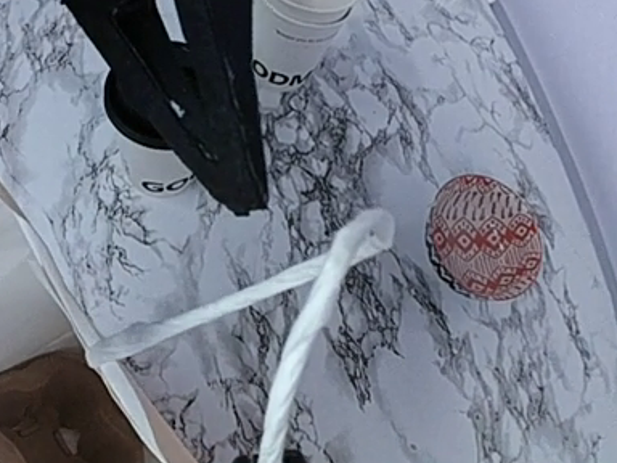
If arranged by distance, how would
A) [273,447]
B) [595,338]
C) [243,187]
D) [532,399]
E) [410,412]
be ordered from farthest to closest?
1. [595,338]
2. [532,399]
3. [410,412]
4. [243,187]
5. [273,447]

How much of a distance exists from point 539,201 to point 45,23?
556 millimetres

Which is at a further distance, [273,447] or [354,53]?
[354,53]

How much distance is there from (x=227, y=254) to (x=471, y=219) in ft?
0.767

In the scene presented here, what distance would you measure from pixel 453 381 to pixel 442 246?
12.3 centimetres

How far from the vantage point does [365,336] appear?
45.6 centimetres

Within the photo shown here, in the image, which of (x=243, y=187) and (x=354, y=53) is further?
(x=354, y=53)

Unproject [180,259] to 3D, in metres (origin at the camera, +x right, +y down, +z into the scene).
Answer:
(-0.102, 0.023, 0.437)

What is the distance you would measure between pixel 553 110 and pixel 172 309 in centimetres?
52.3

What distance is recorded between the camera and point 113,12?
0.121 metres

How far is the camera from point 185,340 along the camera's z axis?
0.412 meters

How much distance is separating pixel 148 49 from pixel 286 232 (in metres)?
0.350

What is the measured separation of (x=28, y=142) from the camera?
43.5cm

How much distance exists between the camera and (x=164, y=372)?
0.398 m

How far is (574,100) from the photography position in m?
0.626

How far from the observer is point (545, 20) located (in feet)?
2.137

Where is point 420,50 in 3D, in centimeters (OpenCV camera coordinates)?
(13.3, -20.8, 61.5)

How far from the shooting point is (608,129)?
1.909ft

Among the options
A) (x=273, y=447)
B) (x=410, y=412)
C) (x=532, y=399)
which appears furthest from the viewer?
(x=532, y=399)

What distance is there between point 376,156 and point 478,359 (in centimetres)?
21.4

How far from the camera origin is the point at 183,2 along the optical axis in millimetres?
101

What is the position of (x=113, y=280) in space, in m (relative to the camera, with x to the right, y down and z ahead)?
(-0.152, 0.039, 0.413)
